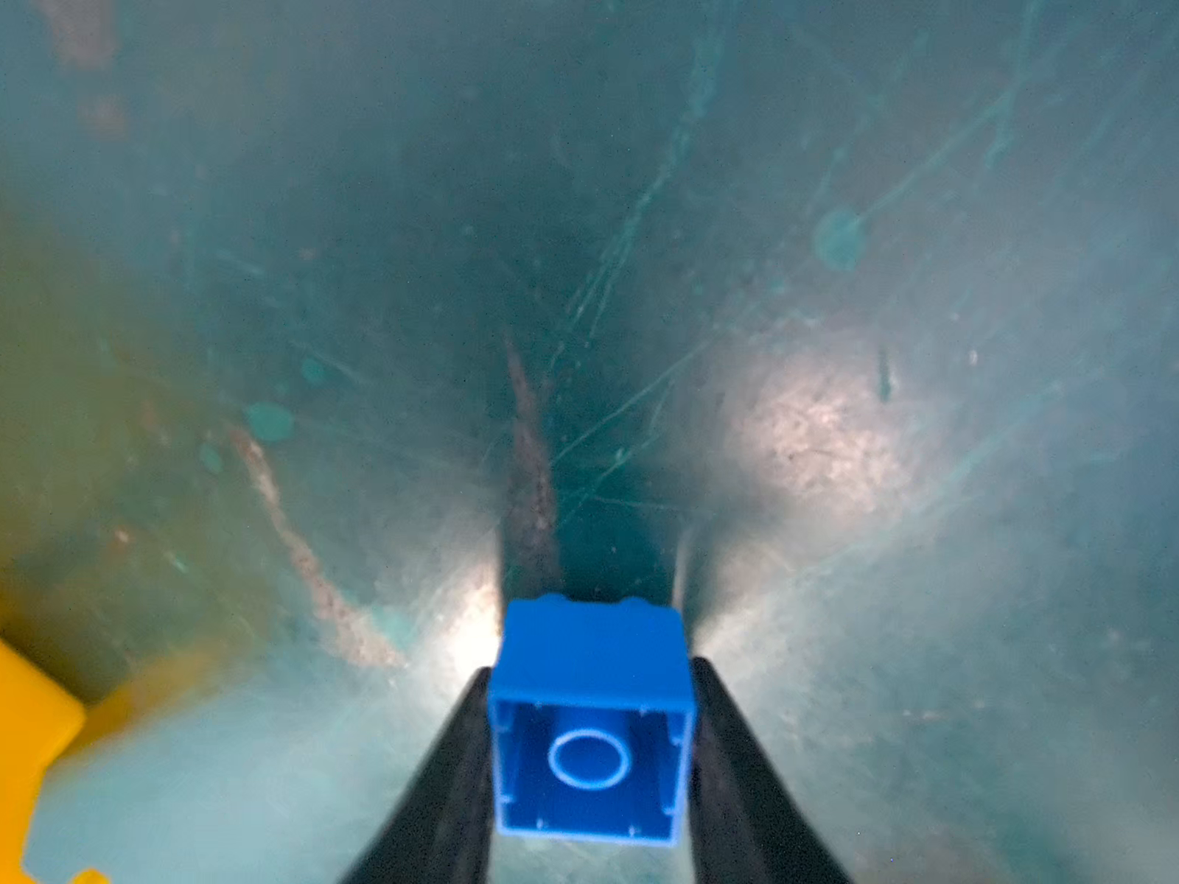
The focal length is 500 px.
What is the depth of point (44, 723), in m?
0.11
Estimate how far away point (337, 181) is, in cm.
7.5
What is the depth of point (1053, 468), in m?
0.08
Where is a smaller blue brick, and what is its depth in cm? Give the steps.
Pixel: (589, 686)
Endpoints: (488, 711), (694, 725)
Span in pixels = √((694 − 488)² + (725 − 711)²) = 206 px
Physical span ≈ 3.2 cm
Depth = focal length × physical span ÷ span in pixels = 500 × 3.2 ÷ 206 = 7.8 cm
